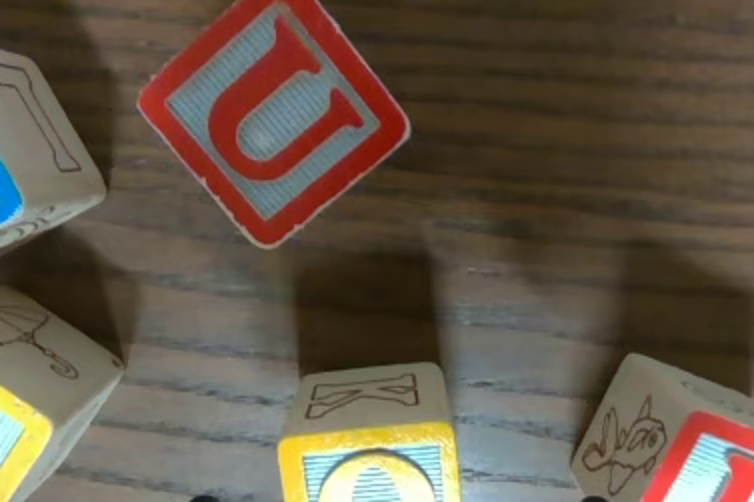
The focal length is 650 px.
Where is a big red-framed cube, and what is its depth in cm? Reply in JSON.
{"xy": [271, 107], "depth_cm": 9.5}
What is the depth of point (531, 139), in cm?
12.4
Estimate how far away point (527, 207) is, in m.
0.127
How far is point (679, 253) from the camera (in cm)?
12.9
